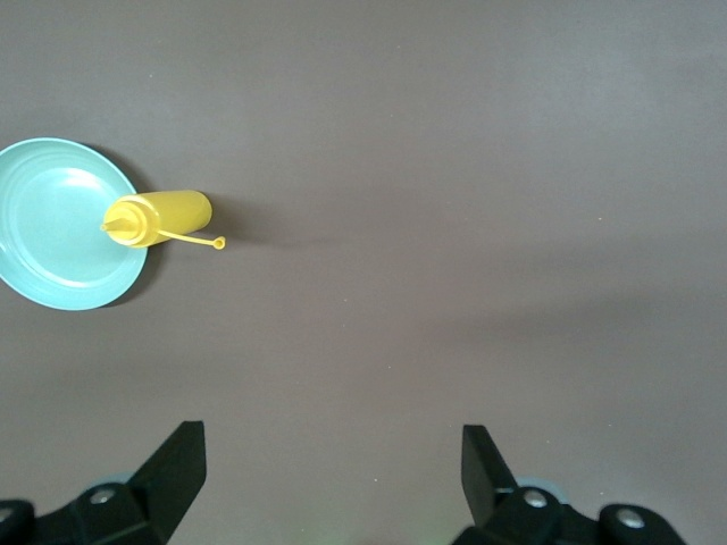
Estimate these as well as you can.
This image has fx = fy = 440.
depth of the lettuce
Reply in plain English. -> No lettuce in view, so I can't say.
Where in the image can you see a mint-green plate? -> (51, 227)
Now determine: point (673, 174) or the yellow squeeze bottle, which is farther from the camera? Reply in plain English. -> The more distant is point (673, 174).
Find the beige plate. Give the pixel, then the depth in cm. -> I'd need a view that shows the beige plate, and this one doesn't.
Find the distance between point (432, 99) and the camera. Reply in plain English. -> Maybe 49.4cm.
